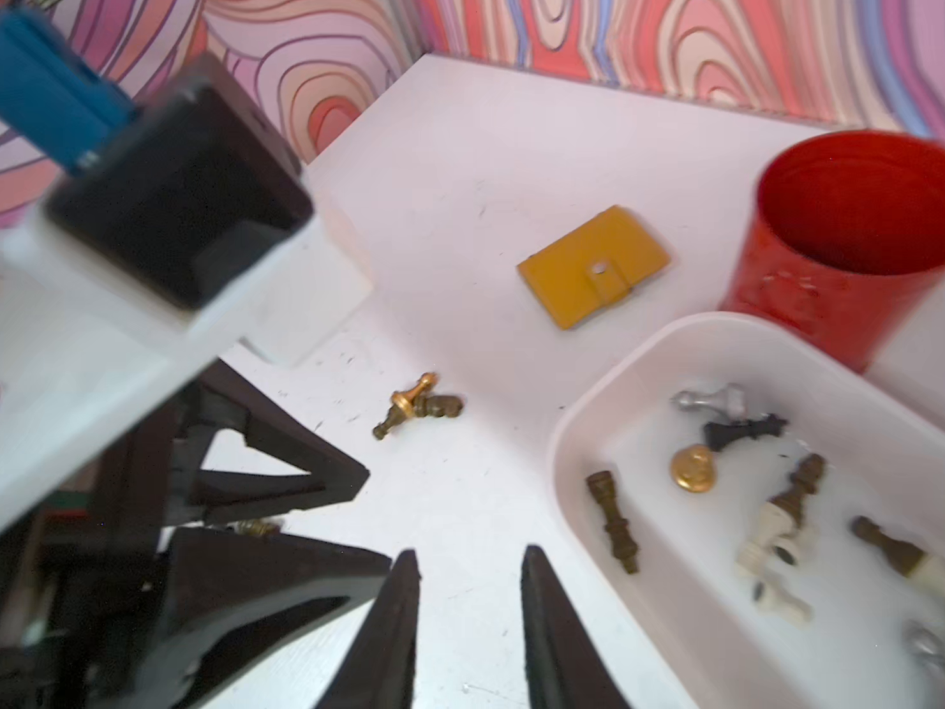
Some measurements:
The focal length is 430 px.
Q: When the yellow wallet is moved to the red cup, does it go right or left in the photo?
A: Right.
Q: In camera depth, does carrying the red cup to the yellow wallet take it farther from the lens or closer to the lens?
A: Farther.
Q: Which vertical direction, in this photo, should the gripper move to put distance between itself and the red cup?
A: Down.
